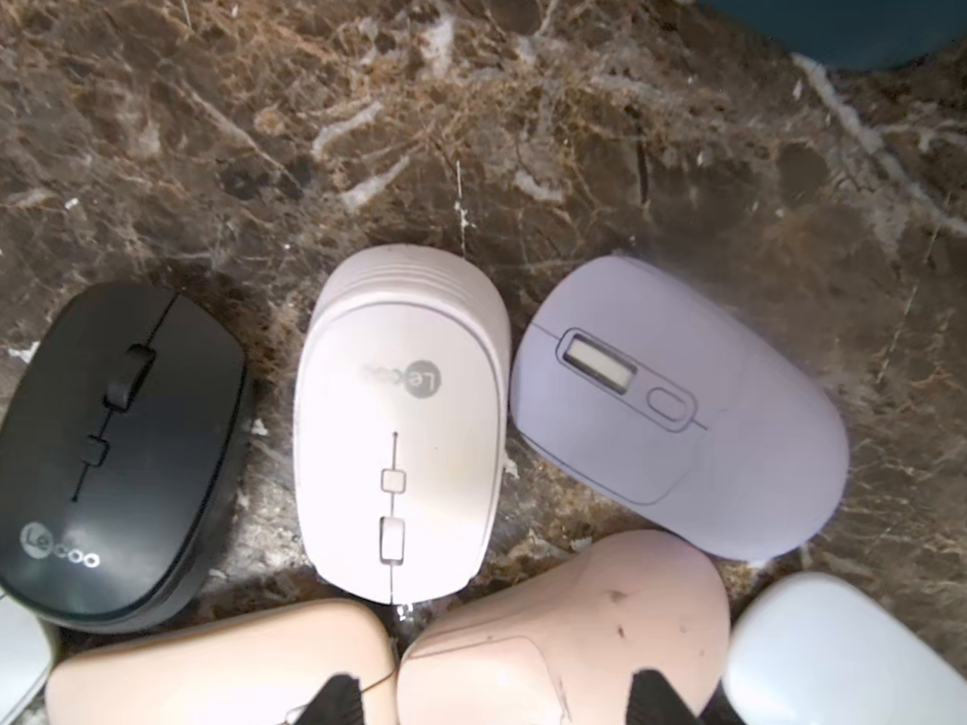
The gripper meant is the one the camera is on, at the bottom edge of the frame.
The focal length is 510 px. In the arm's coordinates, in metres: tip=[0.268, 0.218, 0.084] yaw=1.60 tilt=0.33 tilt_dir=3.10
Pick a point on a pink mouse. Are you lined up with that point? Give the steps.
Pink mouse: at (563, 634)
Where the gripper would land: (491, 537)
Gap right in the image ≈ 0.021 m
Gap up in the image ≈ -0.015 m
Image right, in the arm's axes = (cos(yaw), sin(yaw)) = (cos(1.60), sin(1.60)) = (-0.029, 1.000)
Image up, in the arm's axes = (-sin(yaw), cos(yaw)) = (-1.000, -0.029)
Move = gap right × image right + gap up × image up = 0.021 × (-0.029, 1.000) + (-0.015) × (-1.000, -0.029) = (0.014, 0.021) m
Target = tip + move = (0.268, 0.218) + (0.014, 0.021) = (0.282, 0.239) m
Length of the move = √(0.014² + 0.021²) = 0.025 m
Lined up (within 0.02 m)? 0.025 ≥ 0.02, so no
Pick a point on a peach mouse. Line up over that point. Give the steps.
Peach mouse: at (212, 706)
Where the gripper would land: (491, 537)
Gap right in the image ≈ -0.085 m
Gap up in the image ≈ -0.042 m
Image right, in the arm's axes = (cos(yaw), sin(yaw)) = (cos(1.60), sin(1.60)) = (-0.029, 1.000)
Image up, in the arm's axes = (-sin(yaw), cos(yaw)) = (-1.000, -0.029)
Move = gap right × image right + gap up × image up = -0.085 × (-0.029, 1.000) + (-0.042) × (-1.000, -0.029) = (0.044, -0.084) m
Target = tip + move = (0.268, 0.218) + (0.044, -0.084) = (0.312, 0.134) m
Length of the move = √(0.044² + (-0.084)²) = 0.095 m
Already lined up (within 0.02 m)? 0.095 ≥ 0.02, so no
